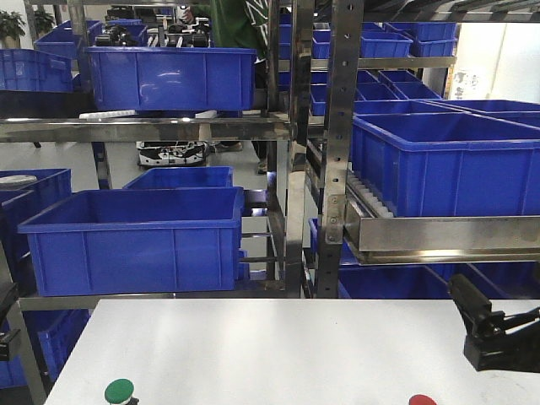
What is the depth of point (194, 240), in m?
0.924
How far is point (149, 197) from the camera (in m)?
1.221
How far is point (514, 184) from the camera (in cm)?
80.9
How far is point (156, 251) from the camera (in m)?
0.927
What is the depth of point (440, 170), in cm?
80.5
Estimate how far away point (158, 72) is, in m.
1.179
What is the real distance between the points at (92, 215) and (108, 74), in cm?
41.3
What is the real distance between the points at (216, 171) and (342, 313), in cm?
96.0
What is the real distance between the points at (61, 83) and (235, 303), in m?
0.994
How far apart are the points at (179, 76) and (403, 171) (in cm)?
70.1
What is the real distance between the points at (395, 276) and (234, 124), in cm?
91.6
